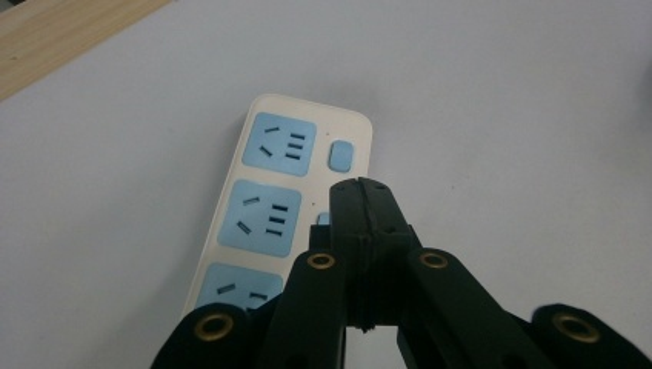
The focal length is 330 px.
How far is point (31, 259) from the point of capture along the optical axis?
168mm

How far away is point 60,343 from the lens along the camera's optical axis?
0.508 ft

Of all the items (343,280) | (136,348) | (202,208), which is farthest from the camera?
(202,208)

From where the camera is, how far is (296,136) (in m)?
0.181

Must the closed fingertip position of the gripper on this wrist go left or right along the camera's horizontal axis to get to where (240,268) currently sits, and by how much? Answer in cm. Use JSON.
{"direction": "left", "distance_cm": 4.8}

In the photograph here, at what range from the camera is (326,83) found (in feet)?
0.775

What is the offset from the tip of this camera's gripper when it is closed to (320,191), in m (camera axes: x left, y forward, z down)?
(0.012, 0.056, -0.004)

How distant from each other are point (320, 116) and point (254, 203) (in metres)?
0.063

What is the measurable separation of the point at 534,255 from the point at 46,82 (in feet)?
1.058

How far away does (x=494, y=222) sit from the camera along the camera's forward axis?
208 millimetres

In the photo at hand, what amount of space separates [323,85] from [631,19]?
1.005 feet

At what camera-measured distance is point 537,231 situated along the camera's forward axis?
8.25 inches

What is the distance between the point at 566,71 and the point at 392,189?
194 millimetres

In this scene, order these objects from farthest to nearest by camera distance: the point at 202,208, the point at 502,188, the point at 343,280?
the point at 502,188, the point at 202,208, the point at 343,280

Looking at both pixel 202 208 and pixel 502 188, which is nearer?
pixel 202 208

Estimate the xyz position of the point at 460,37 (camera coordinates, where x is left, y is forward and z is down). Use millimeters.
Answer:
(-110, 273, -121)

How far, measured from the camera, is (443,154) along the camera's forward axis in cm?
22.4

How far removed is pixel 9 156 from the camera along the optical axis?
187mm

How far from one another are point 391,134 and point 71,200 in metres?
0.194

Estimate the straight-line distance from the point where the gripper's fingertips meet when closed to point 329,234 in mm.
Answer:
27

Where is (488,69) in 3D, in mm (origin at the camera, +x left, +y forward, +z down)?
(-128, 262, -91)

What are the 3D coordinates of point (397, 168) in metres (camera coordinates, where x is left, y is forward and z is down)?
(-0.046, 0.216, -0.011)

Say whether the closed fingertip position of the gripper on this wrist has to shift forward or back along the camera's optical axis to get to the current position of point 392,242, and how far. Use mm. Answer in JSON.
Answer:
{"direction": "back", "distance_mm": 34}

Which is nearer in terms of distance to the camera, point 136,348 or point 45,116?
point 136,348

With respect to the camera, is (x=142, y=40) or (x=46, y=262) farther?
(x=142, y=40)

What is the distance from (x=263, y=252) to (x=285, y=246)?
0.40 inches

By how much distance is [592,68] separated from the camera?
27.7 centimetres
